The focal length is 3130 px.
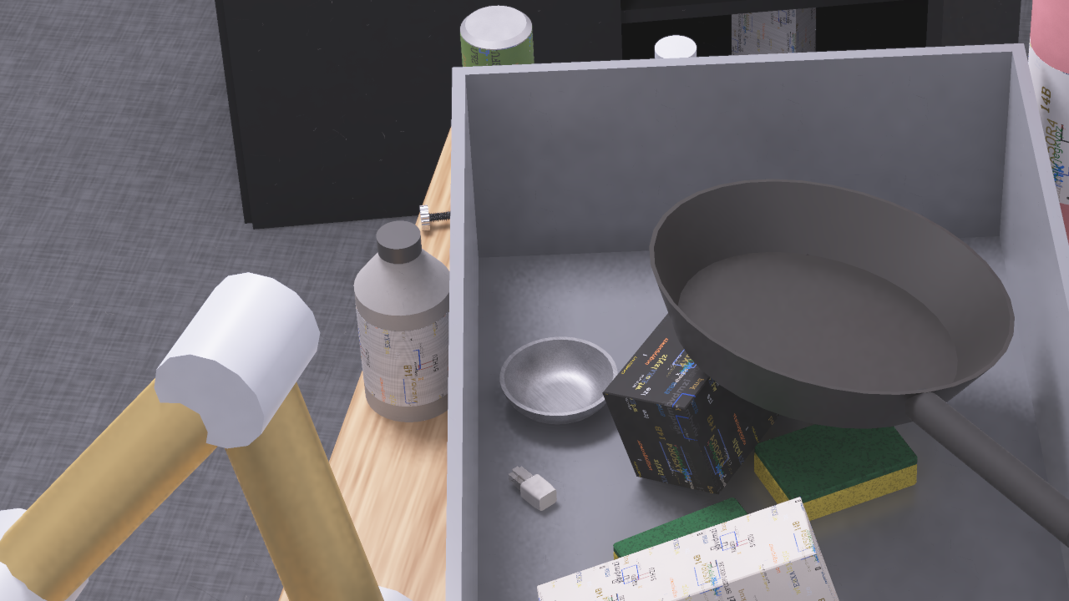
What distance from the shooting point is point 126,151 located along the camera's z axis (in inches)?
136.53

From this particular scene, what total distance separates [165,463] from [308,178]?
160.9cm

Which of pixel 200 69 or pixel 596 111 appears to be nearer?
pixel 596 111

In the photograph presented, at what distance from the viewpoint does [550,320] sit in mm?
2237

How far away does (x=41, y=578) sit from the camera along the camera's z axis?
174.4 cm

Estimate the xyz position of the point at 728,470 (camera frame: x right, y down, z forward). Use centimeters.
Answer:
(12.9, 11.3, 206.9)

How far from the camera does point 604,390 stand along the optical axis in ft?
7.095

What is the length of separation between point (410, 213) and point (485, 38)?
108.4cm

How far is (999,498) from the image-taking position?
2.080 meters

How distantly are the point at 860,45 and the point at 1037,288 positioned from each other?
4.781 feet

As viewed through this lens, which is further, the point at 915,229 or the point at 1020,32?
the point at 1020,32

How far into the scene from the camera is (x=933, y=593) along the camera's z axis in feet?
6.616

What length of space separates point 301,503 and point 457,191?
394 millimetres

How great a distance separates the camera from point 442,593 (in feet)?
6.694

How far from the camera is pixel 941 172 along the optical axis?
2.247 metres

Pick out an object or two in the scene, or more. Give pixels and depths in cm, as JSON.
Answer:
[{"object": "bowl", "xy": [557, 379], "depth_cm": 218.3}, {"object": "sponge", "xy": [834, 467], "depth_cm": 207.3}]

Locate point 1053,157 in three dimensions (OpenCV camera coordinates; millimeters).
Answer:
(371, -102, 2232)

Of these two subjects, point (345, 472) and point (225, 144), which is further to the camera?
point (225, 144)
